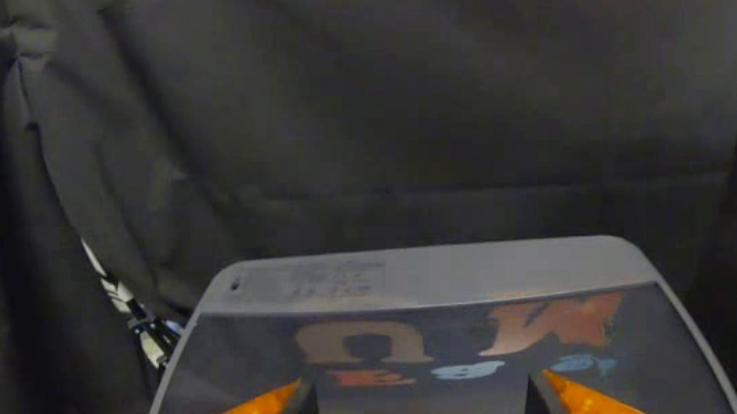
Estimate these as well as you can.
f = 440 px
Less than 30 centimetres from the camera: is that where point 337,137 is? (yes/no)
No.

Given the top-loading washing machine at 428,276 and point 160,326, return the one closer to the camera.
The top-loading washing machine at 428,276.

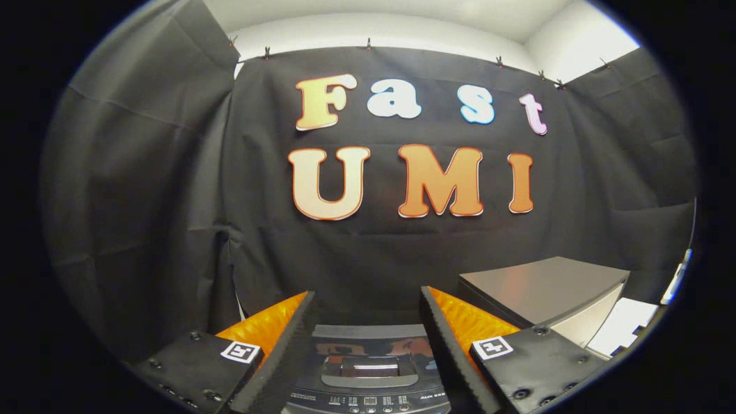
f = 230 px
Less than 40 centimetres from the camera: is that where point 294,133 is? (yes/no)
No.

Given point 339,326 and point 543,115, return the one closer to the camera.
Point 339,326.

